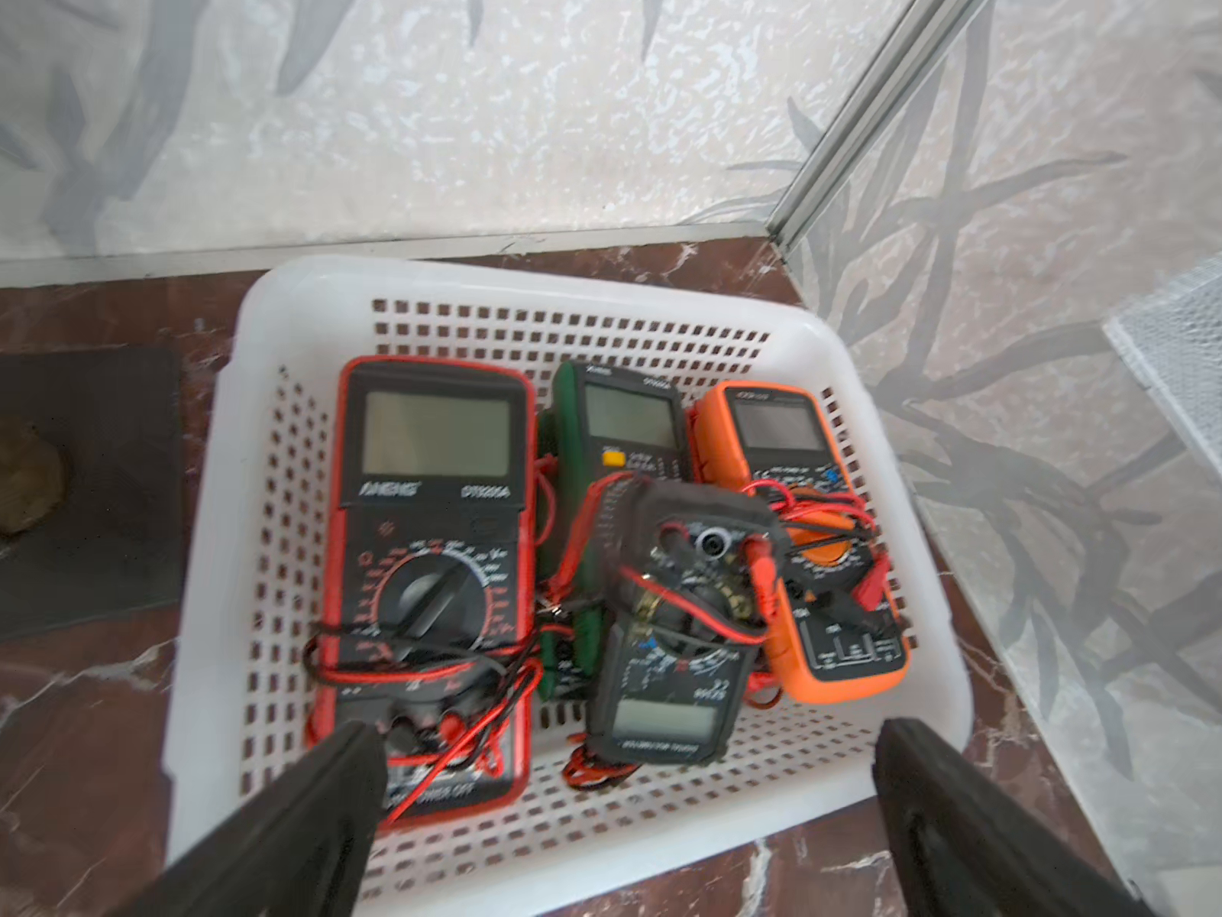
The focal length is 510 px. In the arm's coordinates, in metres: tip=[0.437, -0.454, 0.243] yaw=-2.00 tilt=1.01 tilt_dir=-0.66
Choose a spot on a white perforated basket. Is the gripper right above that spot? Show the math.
White perforated basket: pixel (613, 818)
Going straight down, the gripper lands at: (506, 750)
Error right in the picture: about 0.044 m
Error up in the picture: about -0.023 m
Picture right, in the arm's axes = (cos(yaw), sin(yaw)) = (cos(-2.00), sin(-2.00)) = (-0.416, -0.909)
Picture up, in the arm's axes = (-sin(yaw), cos(yaw)) = (0.909, -0.416)
Move = error right * picture right + error up * picture up = 0.044 * (-0.416, -0.909) + (-0.023) * (0.909, -0.416) = (-0.039, -0.030) m
New position = tip + move = (0.437, -0.454) + (-0.039, -0.030) = (0.398, -0.484) m
Distance to move = sqrt((-0.039)^2 + (-0.030)^2) = 0.049 m
Lined up (within 0.02 m)? 0.049 >= 0.02, so no
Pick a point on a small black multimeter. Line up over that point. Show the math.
Small black multimeter: pixel (672, 634)
Going straight down, the gripper lands at: (506, 750)
Error right in the picture: about 0.051 m
Error up in the picture: about 0.038 m
Picture right, in the arm's axes = (cos(yaw), sin(yaw)) = (cos(-2.00), sin(-2.00)) = (-0.416, -0.909)
Picture up, in the arm's axes = (-sin(yaw), cos(yaw)) = (0.909, -0.416)
Move = error right * picture right + error up * picture up = 0.051 * (-0.416, -0.909) + 0.038 * (0.909, -0.416) = (0.013, -0.062) m
New position = tip + move = (0.437, -0.454) + (0.013, -0.062) = (0.450, -0.516) m
Distance to move = sqrt(0.013^2 + (-0.062)^2) = 0.063 m
Lined up before the move (within 0.02 m)? 0.063 >= 0.02, so no
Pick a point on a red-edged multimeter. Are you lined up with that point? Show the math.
Red-edged multimeter: pixel (429, 555)
Going straight down, the gripper lands at: (506, 750)
Error right in the picture: about -0.045 m
Error up in the picture: about 0.071 m
Picture right, in the arm's axes = (cos(yaw), sin(yaw)) = (cos(-2.00), sin(-2.00)) = (-0.416, -0.909)
Picture up, in the arm's axes = (-sin(yaw), cos(yaw)) = (0.909, -0.416)
Move = error right * picture right + error up * picture up = -0.045 * (-0.416, -0.909) + 0.071 * (0.909, -0.416) = (0.083, 0.011) m
New position = tip + move = (0.437, -0.454) + (0.083, 0.011) = (0.520, -0.443) m
Distance to move = sqrt(0.083^2 + 0.011^2) = 0.084 m
Lined up (within 0.02 m)? 0.084 >= 0.02, so no
